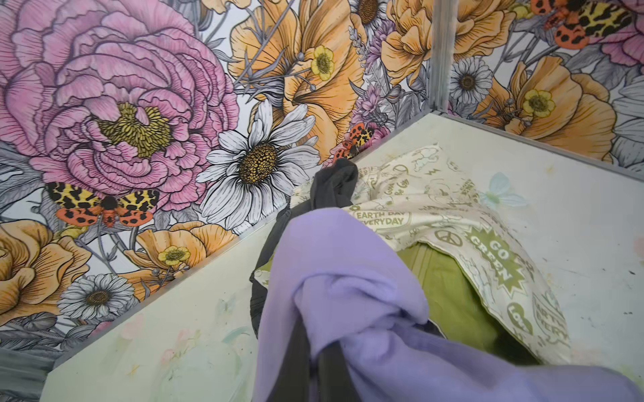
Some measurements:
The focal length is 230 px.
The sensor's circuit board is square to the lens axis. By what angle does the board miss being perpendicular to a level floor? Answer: Roughly 44 degrees.
